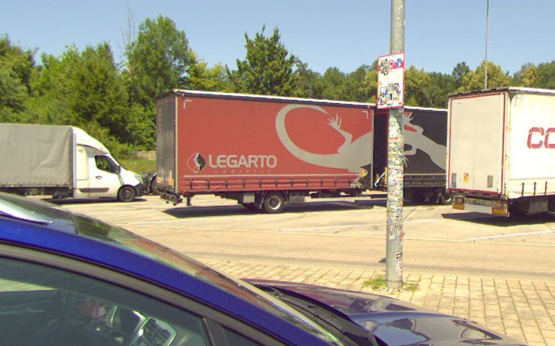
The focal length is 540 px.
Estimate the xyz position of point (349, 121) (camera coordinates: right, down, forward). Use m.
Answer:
(2.78, -1.89, 20.49)

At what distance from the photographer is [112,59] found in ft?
154

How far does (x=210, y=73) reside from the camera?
44790 millimetres

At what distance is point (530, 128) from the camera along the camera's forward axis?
15.8 m

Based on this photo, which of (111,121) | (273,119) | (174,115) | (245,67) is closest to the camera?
(174,115)

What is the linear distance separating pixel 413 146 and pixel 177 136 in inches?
388

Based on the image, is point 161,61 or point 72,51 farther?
point 72,51

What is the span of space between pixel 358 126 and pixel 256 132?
429cm

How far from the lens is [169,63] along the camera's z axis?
42082mm

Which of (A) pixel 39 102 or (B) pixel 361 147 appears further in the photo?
(A) pixel 39 102

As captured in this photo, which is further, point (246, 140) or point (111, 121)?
point (111, 121)

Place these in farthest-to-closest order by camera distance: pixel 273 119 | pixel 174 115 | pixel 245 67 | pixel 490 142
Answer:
pixel 245 67 > pixel 273 119 > pixel 174 115 > pixel 490 142

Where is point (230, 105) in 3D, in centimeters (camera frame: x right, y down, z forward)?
(-155, -221, 1842)

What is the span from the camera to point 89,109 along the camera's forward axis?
38406mm

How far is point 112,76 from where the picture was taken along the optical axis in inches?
1499

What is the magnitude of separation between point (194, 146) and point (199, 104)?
1.34 meters

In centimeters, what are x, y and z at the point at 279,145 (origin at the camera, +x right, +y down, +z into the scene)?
(11, -93, 1923)

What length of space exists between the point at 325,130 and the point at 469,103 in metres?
5.53

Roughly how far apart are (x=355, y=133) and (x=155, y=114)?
24.3 feet

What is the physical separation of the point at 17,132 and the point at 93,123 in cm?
1204

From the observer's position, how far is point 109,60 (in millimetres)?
46786

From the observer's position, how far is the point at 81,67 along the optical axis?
1527 inches

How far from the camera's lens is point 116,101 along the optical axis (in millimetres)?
38331
